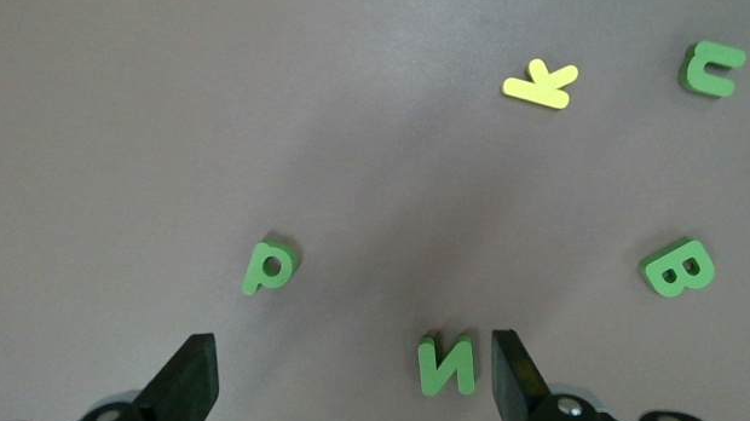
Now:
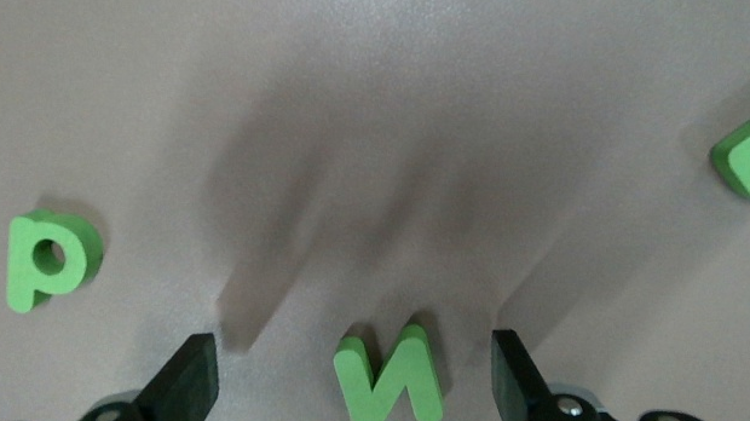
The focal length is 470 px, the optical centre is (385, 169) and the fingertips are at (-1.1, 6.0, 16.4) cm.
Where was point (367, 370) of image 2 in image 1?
[435, 356]
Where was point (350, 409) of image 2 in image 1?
[422, 379]
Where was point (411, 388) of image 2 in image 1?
[459, 371]
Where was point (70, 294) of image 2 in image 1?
[277, 288]
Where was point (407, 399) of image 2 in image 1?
[455, 377]
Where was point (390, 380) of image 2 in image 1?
[447, 364]
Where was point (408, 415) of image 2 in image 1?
[455, 387]
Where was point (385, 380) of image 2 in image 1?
[445, 364]
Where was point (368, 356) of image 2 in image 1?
[436, 349]
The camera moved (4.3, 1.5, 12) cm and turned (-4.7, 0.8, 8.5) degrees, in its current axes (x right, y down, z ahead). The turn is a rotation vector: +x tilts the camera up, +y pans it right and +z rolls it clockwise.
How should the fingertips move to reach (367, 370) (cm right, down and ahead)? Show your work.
Same point in image 1: (435, 356)
Lens distortion: small
With the camera's turn undone = (435, 356) rotated by (4.7, -0.8, -8.5) degrees = (451, 304)
Disparity in x = 451 - 367 = 84 px
Pixels from centre = 451 - 385 = 66 px
Depth = (focal length * move right - pixels from centre * move ahead) / disparity = (470 * 4.3 - 66 * 12) / 84 = (2021 - 792) / 84 = 1229 / 84 = 14.6 cm
Right of the camera = (x - centre x) * depth / focal length = (367 - 385) * 14.6 / 470 = -0.6 cm
Down from the camera = (y - centre y) * depth / focal length = (370 - 169) * 14.6 / 470 = 6.2 cm
From the fingertips = (right, down, depth) - fingertips = (-0.6, 6.2, 14.6) - (-1.1, 6.0, 16.4) = (0.5, 0.2, -1.8) cm
Would the fingertips close on that exact spot? yes
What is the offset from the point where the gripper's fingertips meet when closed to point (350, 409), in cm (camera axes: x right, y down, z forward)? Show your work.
Same point in image 1: (422, 379)
Lens distortion: small
With the camera's turn undone = (422, 379) rotated by (4.7, -0.8, -8.5) degrees = (441, 327)
Disparity in x = 441 - 350 = 91 px
Pixels from centre = 441 - 385 = 56 px
Depth = (focal length * move right - pixels from centre * move ahead) / disparity = (470 * 4.3 - 56 * 12) / 91 = (2021 - 672) / 91 = 1349 / 91 = 14.8 cm
Right of the camera = (x - centre x) * depth / focal length = (350 - 385) * 14.8 / 470 = -1.1 cm
Down from the camera = (y - centre y) * depth / focal length = (409 - 169) * 14.8 / 470 = 7.6 cm
From the fingertips = (right, down, depth) - fingertips = (-1.1, 7.6, 14.8) - (-1.1, 6.0, 16.4) = (0.0, 1.6, -1.6) cm
Would the fingertips close on that exact spot? maybe
